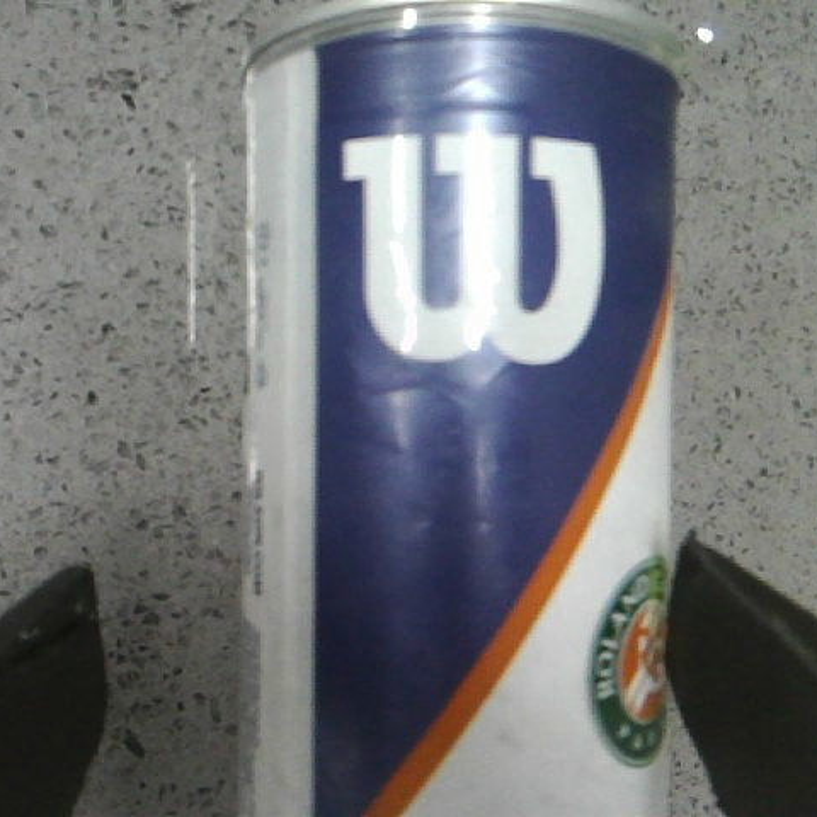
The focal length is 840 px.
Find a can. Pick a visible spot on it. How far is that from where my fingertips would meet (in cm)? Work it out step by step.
Where the fingertips would meet: at (392, 618), depth ≈ 11.7 cm
Can: at (462, 162), depth ≈ 10.4 cm
Ahead = object depth − fingertip depth = 10.4 − 11.7 = -1.3 cm
Right of the fingertips ≈ 0.8 cm
Down from the fingertips ≈ -6.0 cm
Distance = √(ahead² + right² + down²) = √((-1.3)² + 0.8² + (-6.0)²) = 6.2 cm
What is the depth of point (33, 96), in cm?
15.8
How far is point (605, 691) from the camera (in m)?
0.112
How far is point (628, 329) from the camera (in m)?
0.112
